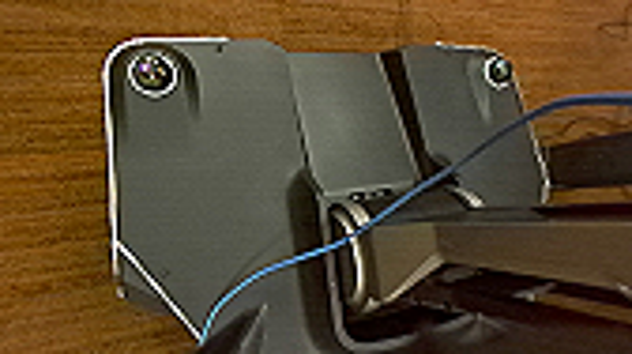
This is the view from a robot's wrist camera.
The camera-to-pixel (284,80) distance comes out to forty-six centimetres.
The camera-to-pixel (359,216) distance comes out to thirty-six centimetres.
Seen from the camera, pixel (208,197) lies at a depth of forty centimetres.
